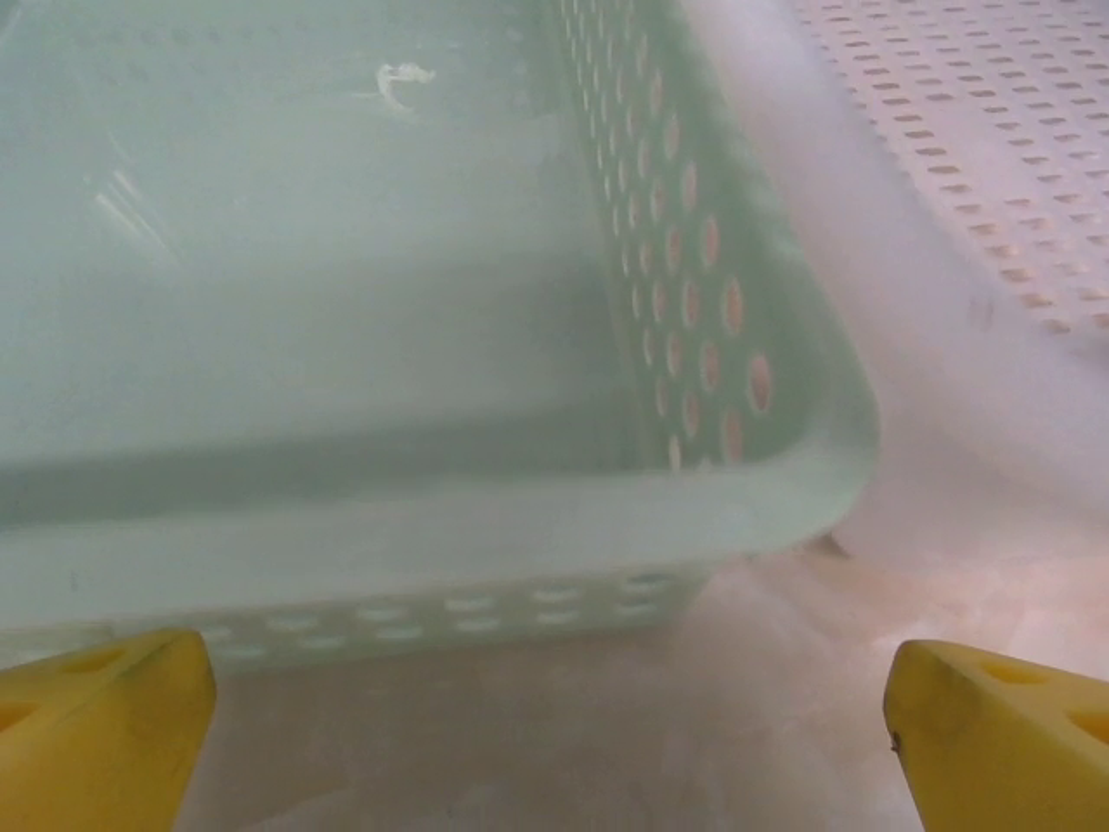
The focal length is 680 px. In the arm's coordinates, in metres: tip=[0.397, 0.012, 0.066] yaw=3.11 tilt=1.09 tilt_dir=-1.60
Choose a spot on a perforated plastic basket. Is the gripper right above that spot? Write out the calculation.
Perforated plastic basket: pixel (333, 411)
Going straight down, the gripper lands at: (546, 746)
Offset right in the image ≈ -0.057 m
Offset up in the image ≈ 0.079 m
Image right, in the arm's axes = (cos(yaw), sin(yaw)) = (cos(3.11), sin(3.11)) = (-1.000, 0.032)
Image up, in the arm's axes = (-sin(yaw), cos(yaw)) = (-0.032, -1.000)
Move = offset right × image right + offset up × image up = -0.057 × (-1.000, 0.032) + 0.079 × (-0.032, -1.000) = (0.054, -0.081) m
Target = tip + move = (0.397, 0.012) + (0.054, -0.081) = (0.451, -0.069) m
Distance to move = √(0.054² + (-0.081)²) = 0.097 m
Lined up (within 0.02 m)? 0.097 ≥ 0.02, so no
